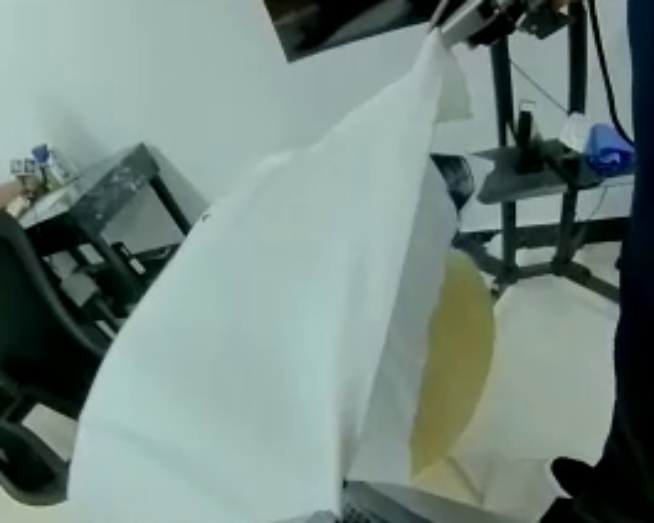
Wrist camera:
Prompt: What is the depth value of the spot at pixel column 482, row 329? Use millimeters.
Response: 428

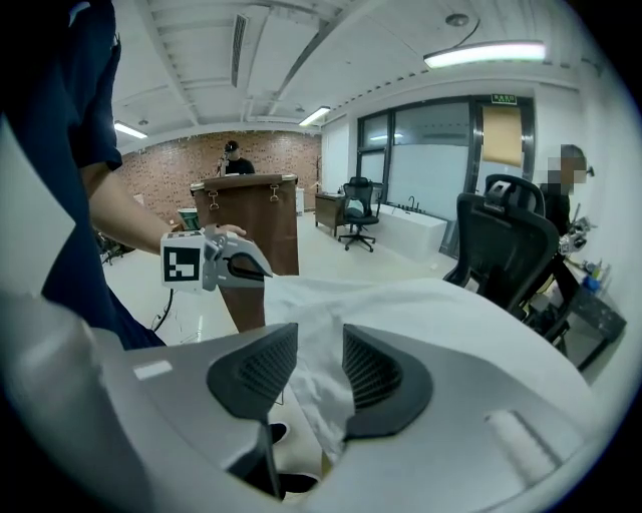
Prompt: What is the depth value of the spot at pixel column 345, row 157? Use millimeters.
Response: 3405

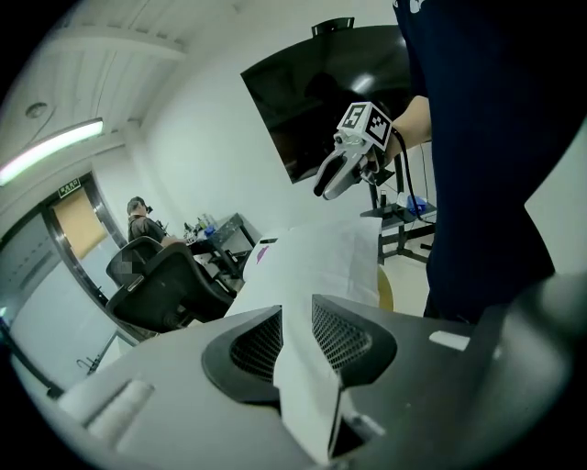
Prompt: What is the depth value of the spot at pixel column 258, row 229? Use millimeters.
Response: 1597

